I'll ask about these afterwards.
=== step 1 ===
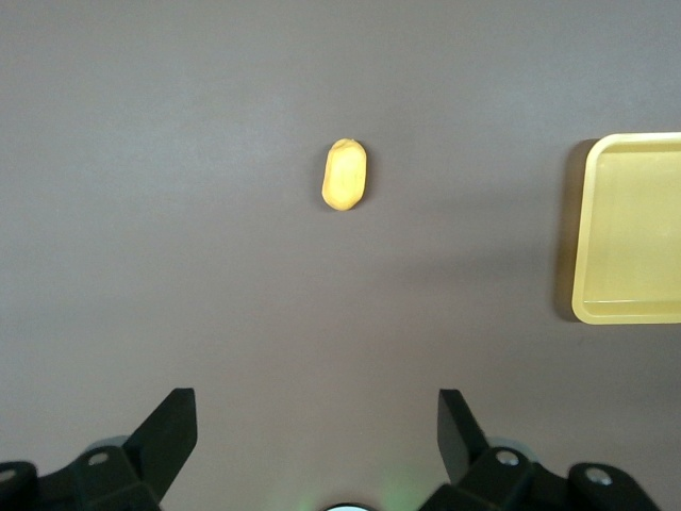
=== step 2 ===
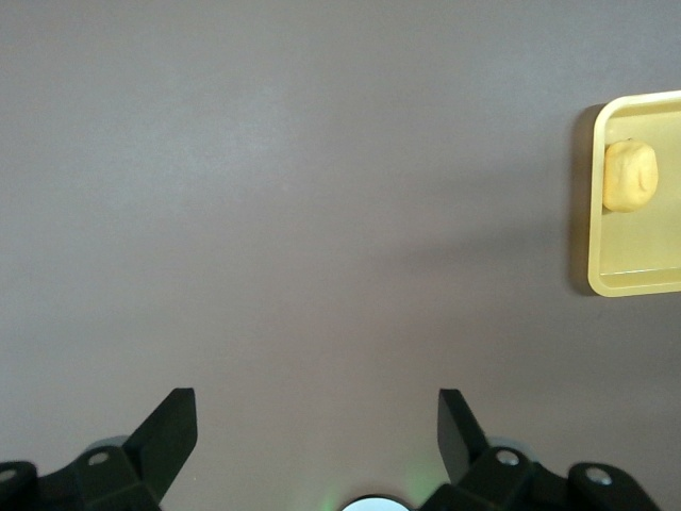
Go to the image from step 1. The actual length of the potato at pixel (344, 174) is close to 9.4cm.
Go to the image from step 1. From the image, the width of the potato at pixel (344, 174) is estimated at 5.7cm.
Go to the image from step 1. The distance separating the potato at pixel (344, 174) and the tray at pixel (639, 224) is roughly 41.0cm.
